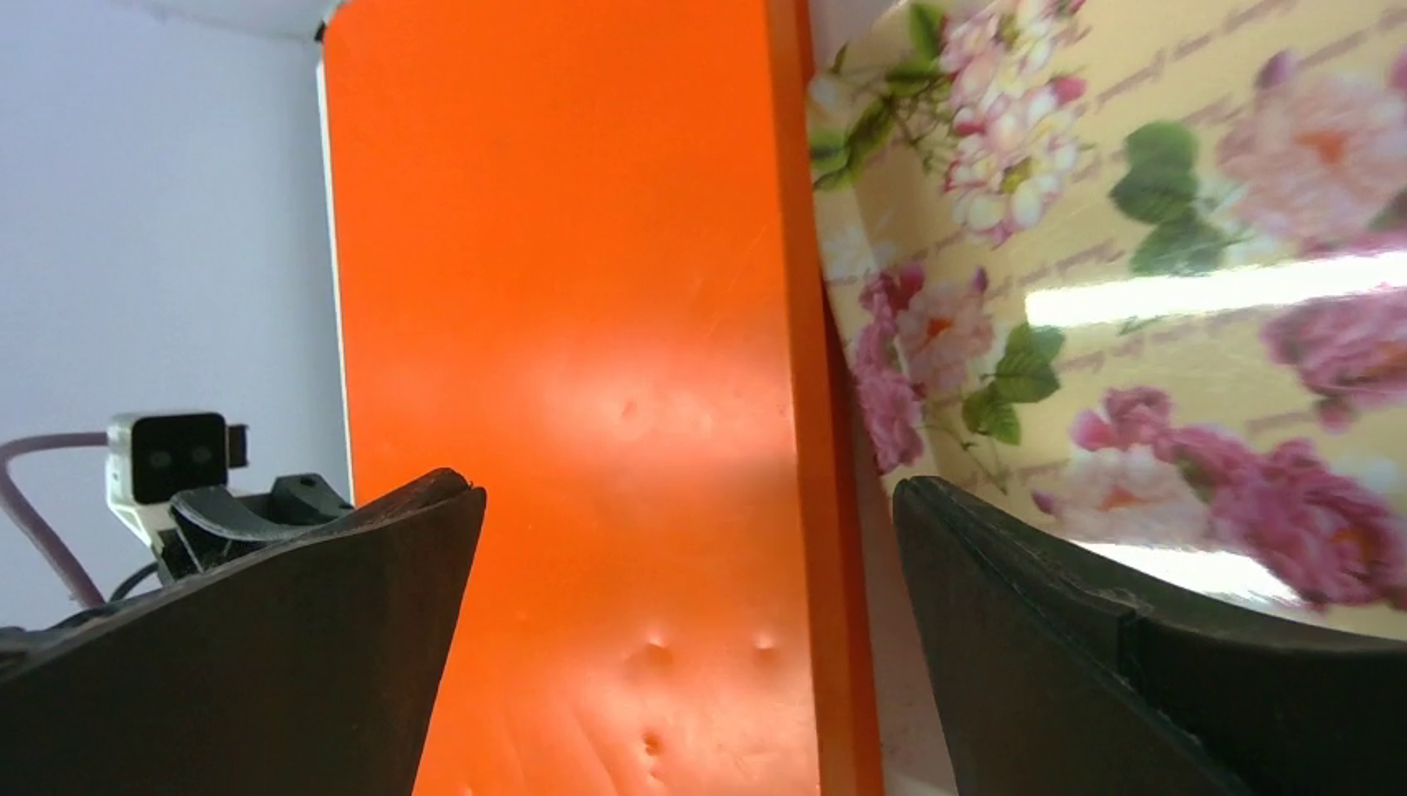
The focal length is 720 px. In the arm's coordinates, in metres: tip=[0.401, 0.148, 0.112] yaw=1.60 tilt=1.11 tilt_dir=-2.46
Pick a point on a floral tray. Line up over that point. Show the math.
Floral tray: pixel (1110, 169)
Where the gripper would land: (943, 443)
Error right in the picture ~ 0.044 m
Error up in the picture ~ 0.070 m
Picture right, in the arm's axes = (cos(yaw), sin(yaw)) = (cos(1.60), sin(1.60)) = (-0.029, 1.000)
Picture up, in the arm's axes = (-sin(yaw), cos(yaw)) = (-1.000, -0.029)
Move = error right * picture right + error up * picture up = 0.044 * (-0.029, 1.000) + 0.070 * (-1.000, -0.029) = (-0.071, 0.042) m
Goal = tip + move = (0.401, 0.148) + (-0.071, 0.042) = (0.330, 0.190) m
Length of the move = sqrt((-0.071)**2 + 0.042**2) = 0.082 m
Lined up before moving (within 0.02 m)? 0.082 >= 0.02, so no
